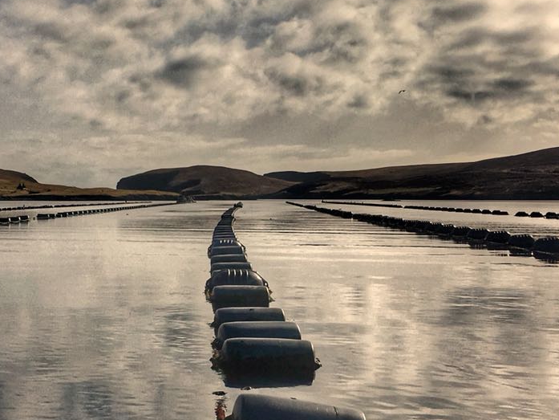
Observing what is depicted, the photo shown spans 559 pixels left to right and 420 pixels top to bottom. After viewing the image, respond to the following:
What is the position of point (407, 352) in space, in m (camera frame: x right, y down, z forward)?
(3.40, 3.82, 24.75)

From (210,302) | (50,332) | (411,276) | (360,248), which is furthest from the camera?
(360,248)

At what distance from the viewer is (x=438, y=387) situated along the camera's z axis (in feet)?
66.4

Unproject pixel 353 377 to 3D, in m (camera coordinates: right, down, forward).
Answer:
(1.66, 3.84, 21.05)

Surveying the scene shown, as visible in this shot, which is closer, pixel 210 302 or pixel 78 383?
pixel 78 383

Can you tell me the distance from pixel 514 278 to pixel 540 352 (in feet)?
79.9

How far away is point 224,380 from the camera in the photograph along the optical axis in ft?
66.4

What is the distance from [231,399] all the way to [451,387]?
510cm

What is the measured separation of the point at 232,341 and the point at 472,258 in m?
45.6

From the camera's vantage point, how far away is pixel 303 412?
13543 mm

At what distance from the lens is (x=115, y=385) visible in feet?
62.8

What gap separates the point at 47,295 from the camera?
3574cm

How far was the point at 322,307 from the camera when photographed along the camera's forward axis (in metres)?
34.1

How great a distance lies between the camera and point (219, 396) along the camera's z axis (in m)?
18.6

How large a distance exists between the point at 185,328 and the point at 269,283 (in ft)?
47.6

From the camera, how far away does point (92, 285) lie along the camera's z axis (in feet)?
132

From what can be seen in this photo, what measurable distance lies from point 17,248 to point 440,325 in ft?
141

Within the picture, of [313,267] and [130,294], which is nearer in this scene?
[130,294]

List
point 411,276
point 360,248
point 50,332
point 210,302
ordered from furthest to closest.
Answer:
1. point 360,248
2. point 411,276
3. point 210,302
4. point 50,332

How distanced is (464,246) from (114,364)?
60827 millimetres

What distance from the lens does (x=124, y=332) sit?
2669 centimetres

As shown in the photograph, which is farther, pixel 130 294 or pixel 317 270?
pixel 317 270

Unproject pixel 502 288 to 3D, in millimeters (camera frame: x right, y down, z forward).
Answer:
(10261, 3663, 43236)
